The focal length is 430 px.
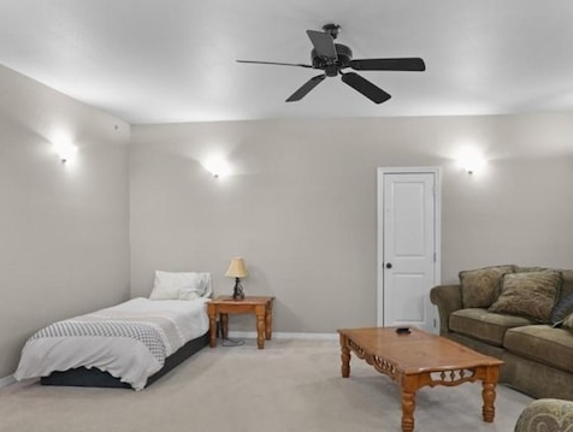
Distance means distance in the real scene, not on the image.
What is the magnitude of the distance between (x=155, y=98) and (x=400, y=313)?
3718mm

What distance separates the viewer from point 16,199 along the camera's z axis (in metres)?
4.05

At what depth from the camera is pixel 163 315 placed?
13.7 feet

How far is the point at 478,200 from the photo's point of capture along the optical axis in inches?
199

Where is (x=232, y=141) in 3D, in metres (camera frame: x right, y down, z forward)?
(-0.67, -0.94, 5.61)

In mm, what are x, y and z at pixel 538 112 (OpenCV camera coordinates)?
(3015, -1235, 4930)

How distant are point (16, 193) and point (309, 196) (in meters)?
3.01

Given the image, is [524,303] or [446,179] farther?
[446,179]

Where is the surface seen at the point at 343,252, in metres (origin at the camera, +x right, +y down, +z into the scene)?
(0.72, 0.46, 5.28)

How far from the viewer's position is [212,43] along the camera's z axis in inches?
134

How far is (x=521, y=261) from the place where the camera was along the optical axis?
16.1ft

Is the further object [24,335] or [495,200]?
[495,200]

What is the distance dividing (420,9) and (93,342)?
359cm

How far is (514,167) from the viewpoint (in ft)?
16.4

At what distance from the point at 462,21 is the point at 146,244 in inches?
176

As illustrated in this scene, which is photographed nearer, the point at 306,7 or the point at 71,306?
the point at 306,7

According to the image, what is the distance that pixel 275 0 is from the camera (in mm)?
2760

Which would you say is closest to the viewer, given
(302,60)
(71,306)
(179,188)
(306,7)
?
(306,7)

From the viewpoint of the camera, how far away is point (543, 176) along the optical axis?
16.1 ft

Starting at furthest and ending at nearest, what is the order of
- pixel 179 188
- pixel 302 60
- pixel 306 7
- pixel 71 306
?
1. pixel 179 188
2. pixel 71 306
3. pixel 302 60
4. pixel 306 7

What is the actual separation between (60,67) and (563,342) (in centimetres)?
466

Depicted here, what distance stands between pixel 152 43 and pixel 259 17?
3.12ft

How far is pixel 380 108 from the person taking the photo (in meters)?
4.96
